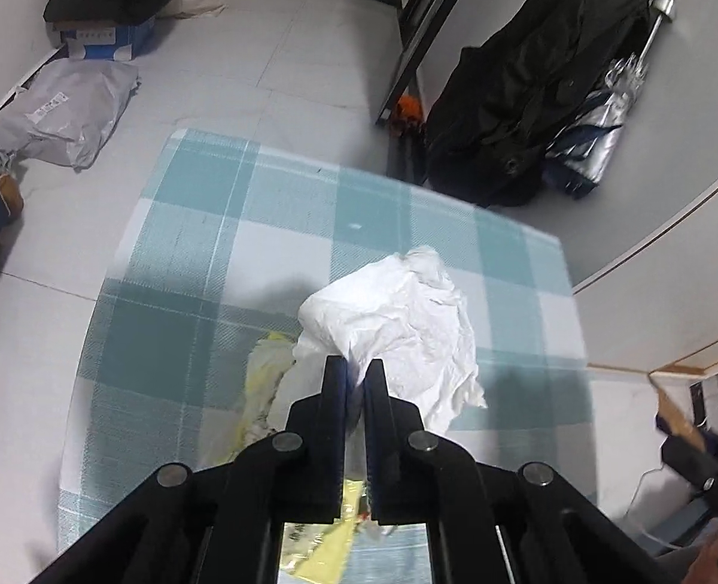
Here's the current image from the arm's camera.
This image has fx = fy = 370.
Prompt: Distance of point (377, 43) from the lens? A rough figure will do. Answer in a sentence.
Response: The estimated depth of point (377, 43) from the camera is 141 cm.

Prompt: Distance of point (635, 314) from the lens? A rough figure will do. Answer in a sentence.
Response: The estimated depth of point (635, 314) from the camera is 53 cm.

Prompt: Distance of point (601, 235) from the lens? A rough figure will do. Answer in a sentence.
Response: The estimated depth of point (601, 235) from the camera is 41 cm.

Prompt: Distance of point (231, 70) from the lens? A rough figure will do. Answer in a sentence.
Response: The estimated depth of point (231, 70) from the camera is 98 cm.

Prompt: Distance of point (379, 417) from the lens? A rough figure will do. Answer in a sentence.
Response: The estimated depth of point (379, 417) from the camera is 9 cm.

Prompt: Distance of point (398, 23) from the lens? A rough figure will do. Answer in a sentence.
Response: The estimated depth of point (398, 23) from the camera is 165 cm.

